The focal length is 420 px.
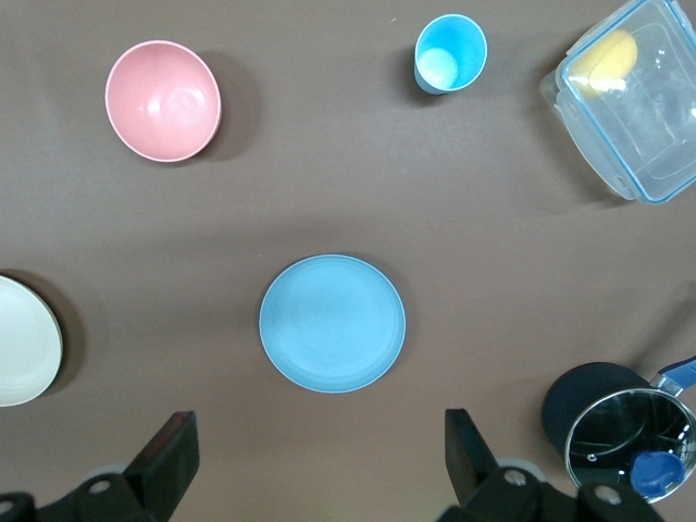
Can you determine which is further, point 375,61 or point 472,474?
point 375,61

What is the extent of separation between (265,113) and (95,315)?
0.38m

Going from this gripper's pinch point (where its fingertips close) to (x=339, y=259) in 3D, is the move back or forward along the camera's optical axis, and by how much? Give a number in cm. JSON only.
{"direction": "forward", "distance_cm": 40.8}

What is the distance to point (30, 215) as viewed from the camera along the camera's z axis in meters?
0.58

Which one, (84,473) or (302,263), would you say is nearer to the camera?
(302,263)

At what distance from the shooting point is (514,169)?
54.9 centimetres

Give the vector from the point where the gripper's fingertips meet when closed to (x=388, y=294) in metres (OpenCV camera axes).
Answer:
(0.063, -0.017, 0.414)

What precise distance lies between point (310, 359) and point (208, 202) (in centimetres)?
25.9

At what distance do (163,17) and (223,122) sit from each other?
0.14 m

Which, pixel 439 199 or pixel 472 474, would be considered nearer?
pixel 472 474

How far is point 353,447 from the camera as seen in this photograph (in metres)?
0.63

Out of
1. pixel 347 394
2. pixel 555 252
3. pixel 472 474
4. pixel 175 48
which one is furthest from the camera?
pixel 347 394

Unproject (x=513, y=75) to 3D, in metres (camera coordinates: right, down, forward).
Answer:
(0.205, -0.236, 0.526)

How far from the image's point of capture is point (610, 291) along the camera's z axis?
57.8cm

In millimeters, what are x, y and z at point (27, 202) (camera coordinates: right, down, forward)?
(-444, -82, 573)

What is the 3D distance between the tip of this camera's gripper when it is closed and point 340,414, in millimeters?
489

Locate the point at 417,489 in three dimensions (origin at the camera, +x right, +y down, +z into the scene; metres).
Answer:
(0.102, 0.352, 0.647)

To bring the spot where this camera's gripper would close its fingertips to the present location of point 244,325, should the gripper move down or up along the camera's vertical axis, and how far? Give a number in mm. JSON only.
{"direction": "down", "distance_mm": 30}

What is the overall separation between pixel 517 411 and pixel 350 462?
0.855ft

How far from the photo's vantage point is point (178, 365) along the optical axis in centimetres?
61.4

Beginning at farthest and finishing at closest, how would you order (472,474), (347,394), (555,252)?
(347,394), (555,252), (472,474)

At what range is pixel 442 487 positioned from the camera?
0.65m

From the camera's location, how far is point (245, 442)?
0.64 m

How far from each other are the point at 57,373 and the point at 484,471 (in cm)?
69.6

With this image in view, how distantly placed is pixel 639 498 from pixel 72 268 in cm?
67.6

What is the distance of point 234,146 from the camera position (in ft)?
1.81

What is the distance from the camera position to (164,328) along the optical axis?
0.60 meters
